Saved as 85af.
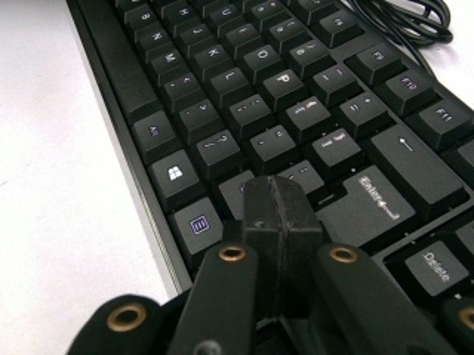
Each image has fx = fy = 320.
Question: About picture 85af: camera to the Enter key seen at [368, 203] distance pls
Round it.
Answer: 11 centimetres

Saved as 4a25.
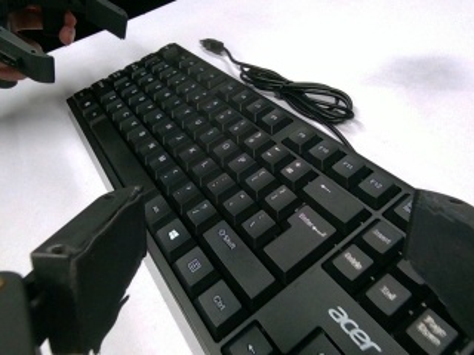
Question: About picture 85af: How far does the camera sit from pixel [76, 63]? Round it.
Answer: 19 centimetres

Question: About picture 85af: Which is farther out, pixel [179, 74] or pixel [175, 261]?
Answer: pixel [179, 74]

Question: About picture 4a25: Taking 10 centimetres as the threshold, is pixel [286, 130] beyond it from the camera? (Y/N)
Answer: Y

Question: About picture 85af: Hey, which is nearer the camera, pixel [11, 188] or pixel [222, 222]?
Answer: pixel [222, 222]

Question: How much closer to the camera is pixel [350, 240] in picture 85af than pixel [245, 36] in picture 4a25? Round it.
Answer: 26 centimetres

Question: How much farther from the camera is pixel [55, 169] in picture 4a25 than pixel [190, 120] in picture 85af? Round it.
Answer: 13 centimetres

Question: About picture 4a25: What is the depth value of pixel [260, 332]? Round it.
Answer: 13 centimetres

